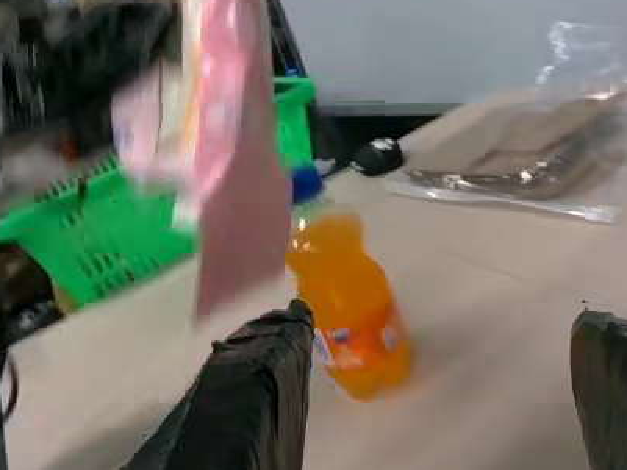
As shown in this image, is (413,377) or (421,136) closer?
(413,377)

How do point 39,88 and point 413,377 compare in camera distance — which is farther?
point 413,377

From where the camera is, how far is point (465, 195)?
570mm

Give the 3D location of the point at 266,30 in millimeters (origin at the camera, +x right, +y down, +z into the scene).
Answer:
(-14, -64, 200)

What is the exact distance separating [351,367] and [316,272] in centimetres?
6.3

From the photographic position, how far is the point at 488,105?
0.798 m

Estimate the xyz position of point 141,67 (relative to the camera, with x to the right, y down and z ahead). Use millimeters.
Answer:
(-65, -63, 247)

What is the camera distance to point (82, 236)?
2.366ft

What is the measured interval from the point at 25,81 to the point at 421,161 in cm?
45.1

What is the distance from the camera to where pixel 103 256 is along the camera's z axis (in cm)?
73.8

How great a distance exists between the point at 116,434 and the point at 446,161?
1.281ft

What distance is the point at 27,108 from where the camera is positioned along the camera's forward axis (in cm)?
26.9

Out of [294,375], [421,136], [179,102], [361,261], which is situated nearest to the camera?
[294,375]

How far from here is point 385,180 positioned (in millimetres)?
724

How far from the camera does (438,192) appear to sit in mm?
603

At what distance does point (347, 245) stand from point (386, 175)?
15.59 inches

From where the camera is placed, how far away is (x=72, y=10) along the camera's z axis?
0.251 metres
